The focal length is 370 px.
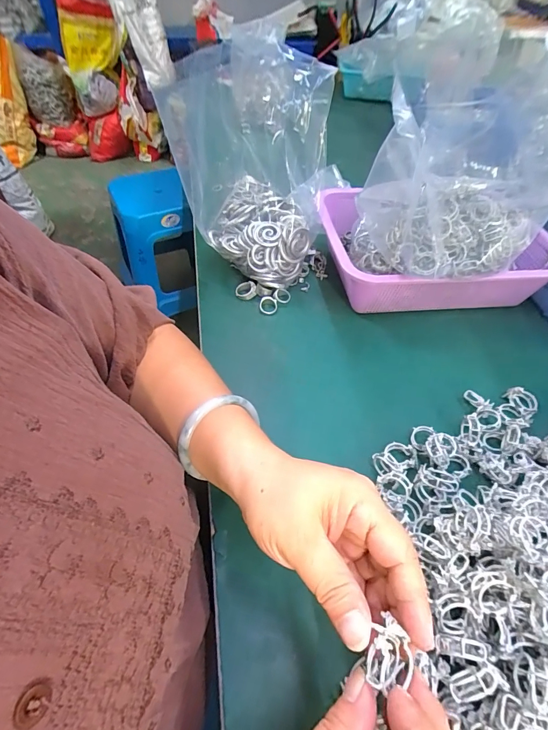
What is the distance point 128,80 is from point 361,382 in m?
2.427

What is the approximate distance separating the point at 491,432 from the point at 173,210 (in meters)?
1.074

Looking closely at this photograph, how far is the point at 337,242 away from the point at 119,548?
38.6 centimetres

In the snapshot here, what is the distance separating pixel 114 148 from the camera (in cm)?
230.9

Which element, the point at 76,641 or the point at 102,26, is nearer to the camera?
the point at 76,641

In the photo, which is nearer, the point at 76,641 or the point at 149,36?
the point at 76,641

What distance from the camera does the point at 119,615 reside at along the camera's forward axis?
6.73 inches

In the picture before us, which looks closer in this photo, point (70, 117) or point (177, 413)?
point (177, 413)

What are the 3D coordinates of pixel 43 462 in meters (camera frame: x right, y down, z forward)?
(-0.104, 0.044, 0.165)

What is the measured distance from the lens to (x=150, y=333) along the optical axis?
30.2 cm

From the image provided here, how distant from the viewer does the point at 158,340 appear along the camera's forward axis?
319 mm

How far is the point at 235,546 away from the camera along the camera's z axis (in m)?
0.301

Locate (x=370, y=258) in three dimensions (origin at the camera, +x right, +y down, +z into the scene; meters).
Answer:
(0.121, -0.133, 0.458)

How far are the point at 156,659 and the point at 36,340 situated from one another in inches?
6.80

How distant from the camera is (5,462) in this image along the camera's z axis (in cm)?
15.3

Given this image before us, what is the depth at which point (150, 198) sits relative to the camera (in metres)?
1.164

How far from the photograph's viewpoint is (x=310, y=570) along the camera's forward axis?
18.8 centimetres

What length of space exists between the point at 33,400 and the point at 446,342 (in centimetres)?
45.5

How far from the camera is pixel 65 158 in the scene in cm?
232.7

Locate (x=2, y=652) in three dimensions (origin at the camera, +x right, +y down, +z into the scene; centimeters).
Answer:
(-10.0, 10.6, 13.5)

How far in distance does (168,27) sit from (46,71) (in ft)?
2.430

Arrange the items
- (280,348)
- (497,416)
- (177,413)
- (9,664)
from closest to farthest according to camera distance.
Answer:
(9,664)
(177,413)
(497,416)
(280,348)

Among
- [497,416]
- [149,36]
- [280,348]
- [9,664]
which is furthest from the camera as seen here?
[149,36]
